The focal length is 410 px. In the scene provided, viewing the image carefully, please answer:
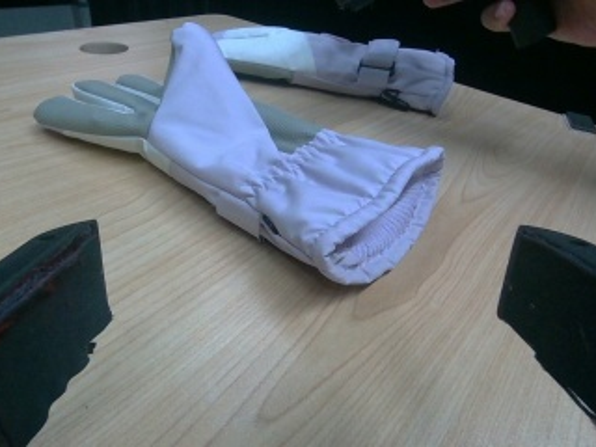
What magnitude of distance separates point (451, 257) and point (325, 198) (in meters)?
0.079

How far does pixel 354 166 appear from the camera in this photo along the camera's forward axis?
0.186m

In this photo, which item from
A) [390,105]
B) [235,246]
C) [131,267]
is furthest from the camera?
[390,105]

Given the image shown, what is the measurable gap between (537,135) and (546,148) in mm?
25

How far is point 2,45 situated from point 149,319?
0.404 meters

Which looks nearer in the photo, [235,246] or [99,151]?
[235,246]

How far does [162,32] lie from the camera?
49.4cm

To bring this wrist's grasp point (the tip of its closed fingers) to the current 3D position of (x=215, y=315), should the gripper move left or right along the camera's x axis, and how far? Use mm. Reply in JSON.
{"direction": "left", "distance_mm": 33}

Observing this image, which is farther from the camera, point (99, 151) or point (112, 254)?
point (99, 151)

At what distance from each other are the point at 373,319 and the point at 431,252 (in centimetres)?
6.1

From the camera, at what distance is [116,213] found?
0.200 meters

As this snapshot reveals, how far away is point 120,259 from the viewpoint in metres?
0.174

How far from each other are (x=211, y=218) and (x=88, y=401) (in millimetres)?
106

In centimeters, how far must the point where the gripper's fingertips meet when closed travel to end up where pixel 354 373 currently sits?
6.1

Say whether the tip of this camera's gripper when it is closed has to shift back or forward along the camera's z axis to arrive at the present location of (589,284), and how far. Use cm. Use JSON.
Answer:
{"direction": "back", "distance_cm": 4.0}

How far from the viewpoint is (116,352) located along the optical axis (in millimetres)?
137

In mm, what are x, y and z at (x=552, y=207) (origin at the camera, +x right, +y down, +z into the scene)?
(158, -10, 264)

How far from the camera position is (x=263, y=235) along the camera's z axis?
0.186 m

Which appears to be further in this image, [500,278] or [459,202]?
[459,202]

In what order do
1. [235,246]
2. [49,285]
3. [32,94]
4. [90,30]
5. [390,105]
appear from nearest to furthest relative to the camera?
[49,285] → [235,246] → [32,94] → [390,105] → [90,30]

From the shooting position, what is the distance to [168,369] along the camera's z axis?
136mm

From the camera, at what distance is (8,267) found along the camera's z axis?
6.3 centimetres

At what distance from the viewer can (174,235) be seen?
19.2cm

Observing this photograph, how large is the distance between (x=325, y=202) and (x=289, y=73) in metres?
0.235

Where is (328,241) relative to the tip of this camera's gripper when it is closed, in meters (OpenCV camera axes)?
(0.011, -0.001, 0.043)

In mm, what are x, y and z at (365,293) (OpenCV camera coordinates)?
(30, 31, 181)

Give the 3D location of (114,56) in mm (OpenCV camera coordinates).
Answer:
(-188, -171, 399)
